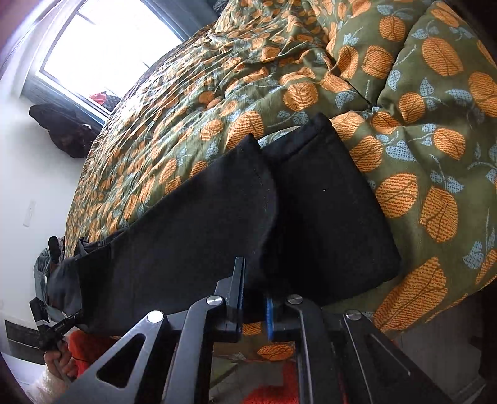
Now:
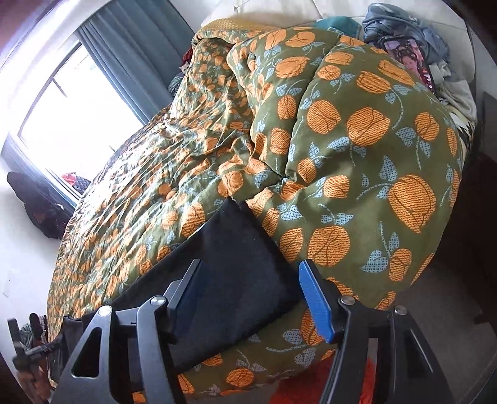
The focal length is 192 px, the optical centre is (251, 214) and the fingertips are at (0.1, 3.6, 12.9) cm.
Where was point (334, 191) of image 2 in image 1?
[448, 147]
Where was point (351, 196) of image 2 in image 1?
[464, 162]
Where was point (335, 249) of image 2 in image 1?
[448, 222]
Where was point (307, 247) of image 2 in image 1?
[421, 206]
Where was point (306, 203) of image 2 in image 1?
[413, 146]
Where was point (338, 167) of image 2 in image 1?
[451, 120]
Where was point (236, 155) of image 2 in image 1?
[307, 68]
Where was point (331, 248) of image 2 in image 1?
[445, 218]
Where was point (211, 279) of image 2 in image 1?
[268, 213]
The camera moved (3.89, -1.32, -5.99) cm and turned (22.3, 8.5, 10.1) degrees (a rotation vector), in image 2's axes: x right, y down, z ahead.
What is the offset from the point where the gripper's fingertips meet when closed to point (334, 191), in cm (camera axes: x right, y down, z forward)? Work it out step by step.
Same point in image 1: (448, 147)
Lens distortion: too large to triangulate
Depth by eye ≈ 16.5 cm
Right of the camera ≈ 7.7 cm
Down from the camera ≈ -2.1 cm
From the fingertips = (right, down, depth) − fingertips = (7.7, -2.1, 16.5) − (0.1, 3.6, 12.9) = (7.6, -5.7, 3.6) cm
Between the fingers? no
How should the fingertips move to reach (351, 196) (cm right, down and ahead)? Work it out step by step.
Same point in image 1: (464, 162)
Lens distortion: too large to triangulate
Depth by eye ≈ 15.8 cm
Right of the camera ≈ 9.2 cm
Down from the camera ≈ -1.6 cm
From the fingertips = (right, down, depth) − fingertips = (9.2, -1.6, 15.8) − (0.1, 3.6, 12.9) = (9.1, -5.2, 2.9) cm
Between the fingers? no
